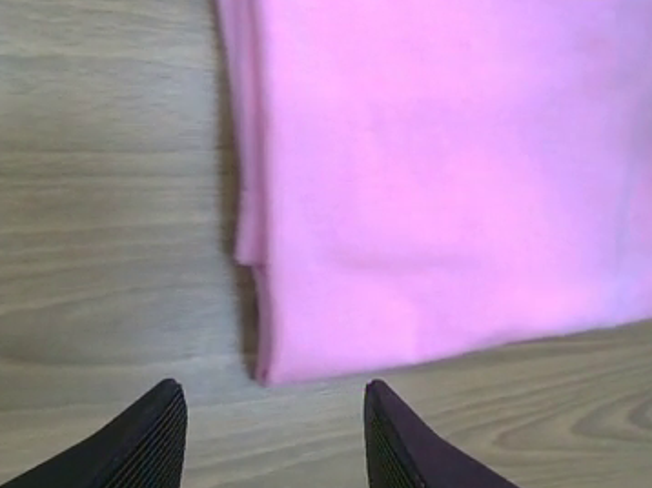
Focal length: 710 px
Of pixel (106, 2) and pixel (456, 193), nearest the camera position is pixel (106, 2).
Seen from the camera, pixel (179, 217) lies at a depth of 227 millimetres.
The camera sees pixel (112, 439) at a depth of 107 millimetres.
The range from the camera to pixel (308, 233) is 234 millimetres.
